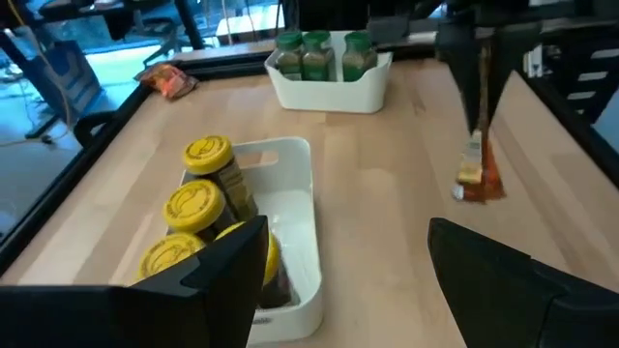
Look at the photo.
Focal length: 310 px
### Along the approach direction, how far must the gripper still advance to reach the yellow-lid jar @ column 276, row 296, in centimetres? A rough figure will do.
About 9 centimetres

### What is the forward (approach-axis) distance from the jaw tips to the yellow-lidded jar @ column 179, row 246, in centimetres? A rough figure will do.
About 10 centimetres

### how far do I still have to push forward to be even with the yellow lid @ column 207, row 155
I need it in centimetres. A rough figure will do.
About 19 centimetres

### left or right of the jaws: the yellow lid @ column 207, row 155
Left

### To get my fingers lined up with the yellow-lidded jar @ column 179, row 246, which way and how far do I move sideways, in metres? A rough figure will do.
Left 0.11 metres

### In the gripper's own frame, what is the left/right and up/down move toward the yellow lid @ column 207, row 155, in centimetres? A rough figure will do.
Left 11 centimetres and down 3 centimetres

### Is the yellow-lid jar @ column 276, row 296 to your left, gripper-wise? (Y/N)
Y

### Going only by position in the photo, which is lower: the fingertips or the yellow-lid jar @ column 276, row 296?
The yellow-lid jar @ column 276, row 296

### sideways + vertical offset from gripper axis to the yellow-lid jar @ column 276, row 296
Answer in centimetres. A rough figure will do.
Left 4 centimetres and down 11 centimetres

